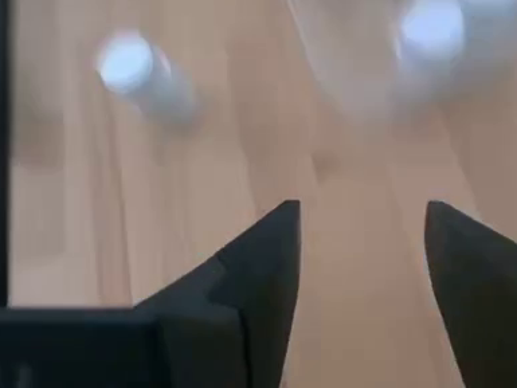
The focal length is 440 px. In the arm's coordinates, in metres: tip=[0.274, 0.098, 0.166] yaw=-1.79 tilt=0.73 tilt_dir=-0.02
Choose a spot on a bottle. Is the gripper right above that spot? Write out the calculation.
Bottle: at (140, 77)
Spot straight below the gripper: (386, 276)
Offset right in the picture ≈ -0.138 m
Offset up in the picture ≈ 0.112 m
Picture right, in the arm's axes = (cos(yaw), sin(yaw)) = (cos(-1.79), sin(-1.79)) = (-0.217, -0.976)
Picture up, in the arm's axes = (-sin(yaw), cos(yaw)) = (0.976, -0.217)
Move = offset right × picture right + offset up × picture up = -0.138 × (-0.217, -0.976) + 0.112 × (0.976, -0.217) = (0.139, 0.110) m
Goal = tip + move = (0.274, 0.098) + (0.139, 0.110) = (0.413, 0.208) m
Distance to move = √(0.139² + 0.110²) = 0.177 m
Lined up (within 0.02 m)? 0.177 ≥ 0.02, so no
